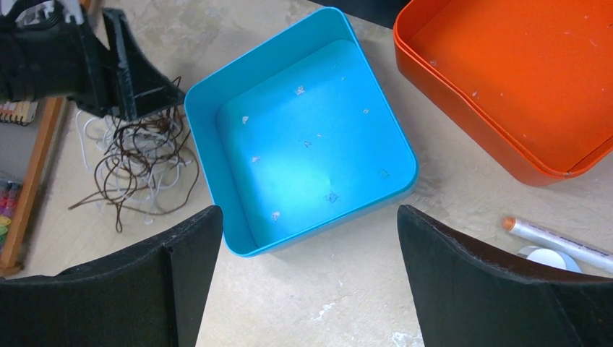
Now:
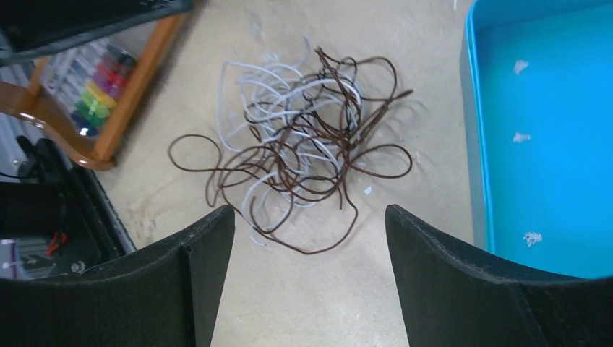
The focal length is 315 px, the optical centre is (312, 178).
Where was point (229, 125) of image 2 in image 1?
[99, 208]
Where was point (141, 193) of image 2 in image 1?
hidden
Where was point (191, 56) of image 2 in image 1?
[64, 169]
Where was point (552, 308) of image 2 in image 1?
on the gripper
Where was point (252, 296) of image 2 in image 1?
hidden
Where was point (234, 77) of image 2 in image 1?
[96, 175]
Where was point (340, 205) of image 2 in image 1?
hidden
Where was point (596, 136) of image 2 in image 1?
[288, 145]
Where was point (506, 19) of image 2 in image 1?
[227, 96]
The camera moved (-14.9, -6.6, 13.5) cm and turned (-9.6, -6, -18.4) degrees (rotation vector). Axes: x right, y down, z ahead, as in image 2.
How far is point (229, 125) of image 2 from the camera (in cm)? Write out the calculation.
In image 1: (99, 208)
Lens distortion: small
With the camera's turn undone = (99, 208) rotated by (9.6, 6, 18.4) degrees = (150, 95)
Disparity in x = 150 − 229 = -79 px
Pixels from centre = 150 − 312 = -162 px
Depth = (focal length × move right − pixels from centre × move ahead) ÷ disparity = (315 × (-14.9) − (-162) × 13.5) ÷ (-79) = (-4693.5 − (-2187)) ÷ (-79) = -2506.5 ÷ (-79) = 31.7 cm
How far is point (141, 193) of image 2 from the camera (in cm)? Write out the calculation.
In image 1: hidden, so can't triangulate
Depth ≈ 34.6 cm
